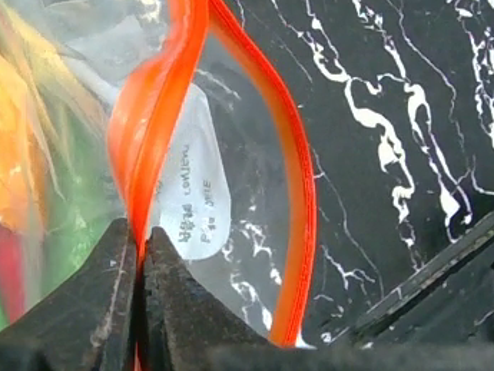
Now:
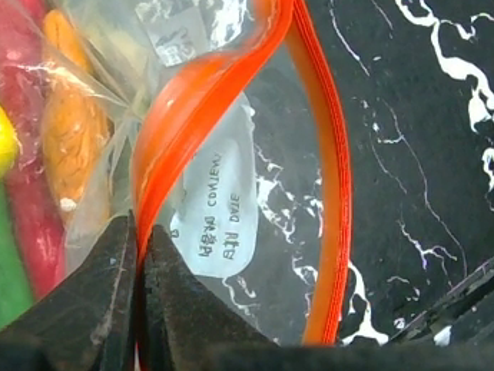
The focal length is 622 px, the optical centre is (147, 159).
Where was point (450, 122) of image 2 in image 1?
[364, 163]
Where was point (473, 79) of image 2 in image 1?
[381, 127]
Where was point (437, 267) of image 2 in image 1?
[357, 288]
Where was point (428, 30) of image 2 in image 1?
[342, 85]
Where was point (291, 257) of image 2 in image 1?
[229, 273]
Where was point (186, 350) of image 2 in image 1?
on the gripper
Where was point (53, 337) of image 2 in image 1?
on the gripper
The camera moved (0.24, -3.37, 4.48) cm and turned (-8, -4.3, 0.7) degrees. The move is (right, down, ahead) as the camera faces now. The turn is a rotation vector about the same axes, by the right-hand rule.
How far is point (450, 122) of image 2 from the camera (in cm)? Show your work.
In image 1: (364, 163)
Lens distortion: small
Without the rotation = (364, 163) rotated by (8, 4.3, -0.7) degrees = (420, 71)
Shift in y = 71 - 122 = -51 px
Pixels from centre = 71 - 159 = -88 px
Depth = (focal length × move down - pixels from centre × move ahead) / shift = (622 × (-3.37) - (-88) × 4.48) / (-51) = (-2096.14 - (-394.24)) / (-51) = -1701.9 / (-51) = 33.4 cm
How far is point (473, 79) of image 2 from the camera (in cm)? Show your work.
In image 1: (381, 127)
Lens distortion: small
Without the rotation = (381, 127) rotated by (8, 4.3, -0.7) degrees = (440, 33)
Shift in y = 33 - 79 = -46 px
Pixels from centre = 33 - 159 = -126 px
Depth = (focal length × move down - pixels from centre × move ahead) / shift = (622 × (-3.37) - (-126) × 4.48) / (-46) = (-2096.14 - (-564.48)) / (-46) = -1531.66 / (-46) = 33.3 cm
